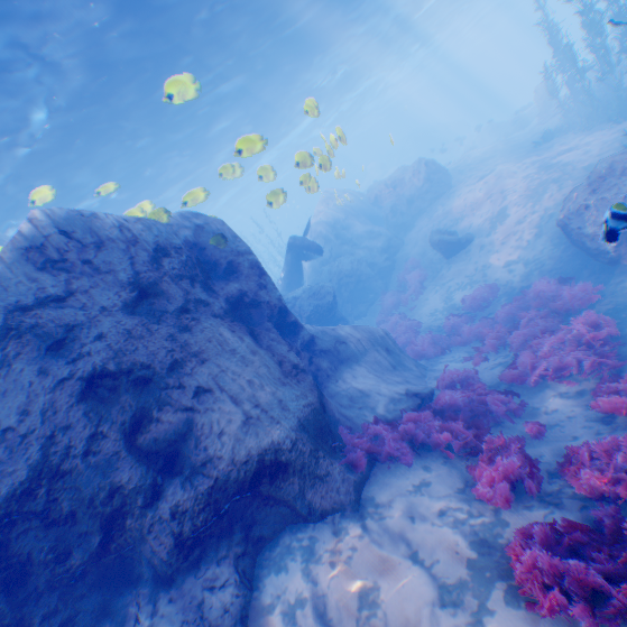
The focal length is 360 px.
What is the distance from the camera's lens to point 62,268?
577 centimetres

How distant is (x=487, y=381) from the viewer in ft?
29.2

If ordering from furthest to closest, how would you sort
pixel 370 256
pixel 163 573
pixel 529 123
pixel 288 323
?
pixel 529 123 → pixel 370 256 → pixel 288 323 → pixel 163 573

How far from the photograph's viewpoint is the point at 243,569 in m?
5.54

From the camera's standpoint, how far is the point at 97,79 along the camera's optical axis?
1336cm

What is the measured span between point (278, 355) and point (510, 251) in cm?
1198

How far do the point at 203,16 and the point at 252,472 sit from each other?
1637cm

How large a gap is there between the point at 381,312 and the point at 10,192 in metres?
18.1

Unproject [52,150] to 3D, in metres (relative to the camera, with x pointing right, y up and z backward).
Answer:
(-10.86, 6.74, -15.39)

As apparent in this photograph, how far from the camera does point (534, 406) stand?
23.8 feet

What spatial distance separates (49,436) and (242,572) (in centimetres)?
349

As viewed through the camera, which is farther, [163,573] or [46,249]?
[46,249]

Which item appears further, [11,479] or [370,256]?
[370,256]

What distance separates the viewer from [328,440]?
252 inches

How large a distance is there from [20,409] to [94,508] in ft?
5.59

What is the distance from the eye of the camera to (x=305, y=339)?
392 inches

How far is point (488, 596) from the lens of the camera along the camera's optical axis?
386 centimetres

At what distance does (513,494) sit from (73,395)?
21.5 ft

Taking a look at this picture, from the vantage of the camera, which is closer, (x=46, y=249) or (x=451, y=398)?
(x=46, y=249)

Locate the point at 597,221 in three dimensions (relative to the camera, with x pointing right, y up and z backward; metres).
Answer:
(8.09, 2.60, -10.16)

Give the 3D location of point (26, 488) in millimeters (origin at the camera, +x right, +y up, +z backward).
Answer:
(-3738, -2290, -4673)

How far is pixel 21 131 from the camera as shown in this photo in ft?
43.6

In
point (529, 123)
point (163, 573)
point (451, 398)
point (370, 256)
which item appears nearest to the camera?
point (163, 573)
